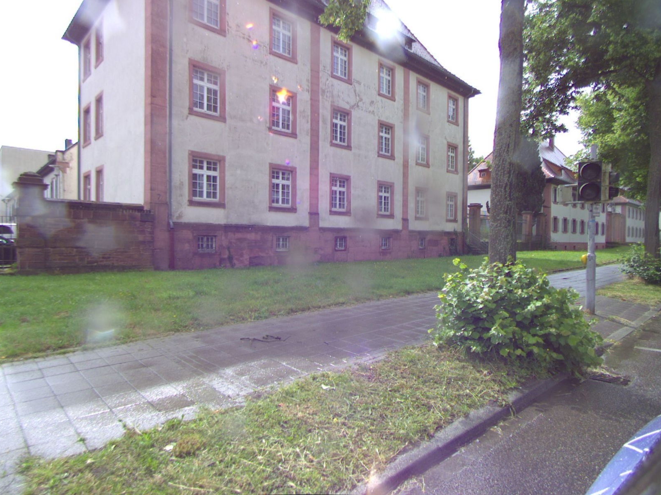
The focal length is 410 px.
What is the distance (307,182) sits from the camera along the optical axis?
19.3 meters

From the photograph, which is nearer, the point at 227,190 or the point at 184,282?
the point at 184,282

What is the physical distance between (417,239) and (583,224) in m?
34.7

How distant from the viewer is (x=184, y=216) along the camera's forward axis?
1500 cm

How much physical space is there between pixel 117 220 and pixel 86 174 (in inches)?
368

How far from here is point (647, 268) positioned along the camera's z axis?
44.0ft

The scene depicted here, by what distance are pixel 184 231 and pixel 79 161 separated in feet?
35.3

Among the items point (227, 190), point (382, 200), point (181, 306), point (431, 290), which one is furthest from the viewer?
point (382, 200)

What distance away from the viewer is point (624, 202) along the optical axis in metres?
67.7

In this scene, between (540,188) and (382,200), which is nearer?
(382,200)

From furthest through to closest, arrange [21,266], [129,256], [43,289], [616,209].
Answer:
[616,209] > [129,256] > [21,266] > [43,289]

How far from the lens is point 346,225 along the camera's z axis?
21.3 meters

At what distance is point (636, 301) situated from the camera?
10.2 meters

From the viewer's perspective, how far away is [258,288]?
9.15m

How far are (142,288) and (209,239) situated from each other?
7486 mm

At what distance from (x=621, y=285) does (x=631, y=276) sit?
7.69 feet

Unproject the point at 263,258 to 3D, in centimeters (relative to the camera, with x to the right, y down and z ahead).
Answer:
(-290, 46, 1754)

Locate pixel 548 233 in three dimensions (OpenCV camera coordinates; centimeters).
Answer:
(2206, -137, 4288)

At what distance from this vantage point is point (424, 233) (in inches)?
1038

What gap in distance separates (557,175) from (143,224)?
4064cm

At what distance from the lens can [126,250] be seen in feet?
43.6

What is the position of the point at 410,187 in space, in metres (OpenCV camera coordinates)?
(4.83, -3.53, 25.21)

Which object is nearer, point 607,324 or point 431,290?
point 607,324
